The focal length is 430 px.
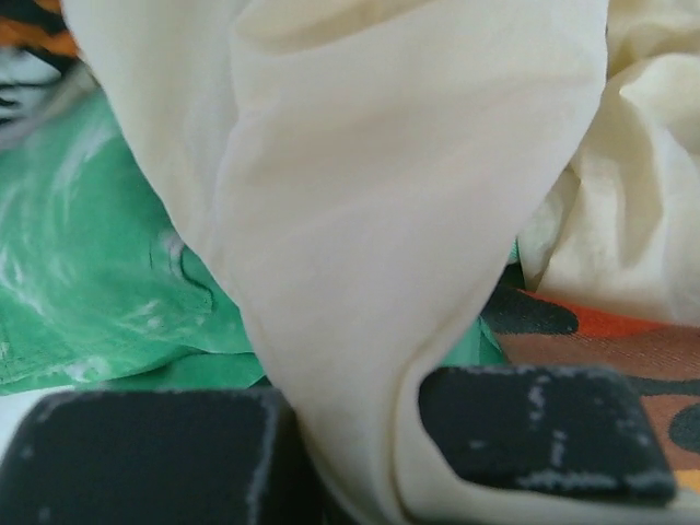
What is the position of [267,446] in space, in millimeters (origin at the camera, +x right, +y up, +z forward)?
(-7, -15, 34)

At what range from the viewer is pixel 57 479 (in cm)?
3.0

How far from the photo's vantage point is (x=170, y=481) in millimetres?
30

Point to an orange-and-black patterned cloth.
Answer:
(613, 340)

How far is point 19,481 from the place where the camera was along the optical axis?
1.20 inches

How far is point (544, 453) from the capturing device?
31 mm

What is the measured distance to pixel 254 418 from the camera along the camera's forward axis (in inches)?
1.32

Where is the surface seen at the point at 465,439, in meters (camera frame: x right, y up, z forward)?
(0.008, -0.013, 0.032)

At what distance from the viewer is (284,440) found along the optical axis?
0.039 m

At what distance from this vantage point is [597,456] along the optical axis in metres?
0.031

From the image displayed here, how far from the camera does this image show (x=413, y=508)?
0.029 m

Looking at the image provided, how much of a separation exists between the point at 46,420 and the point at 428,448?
3.0cm

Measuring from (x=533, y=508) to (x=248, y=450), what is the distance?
0.81 inches

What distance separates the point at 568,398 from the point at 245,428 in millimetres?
26
